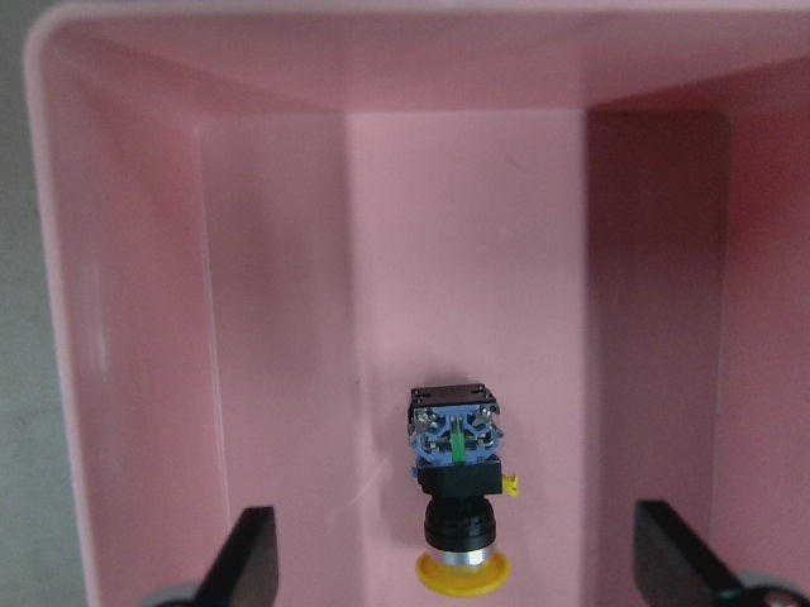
distance from fingertips to the button @ (x=458, y=492): 67 mm
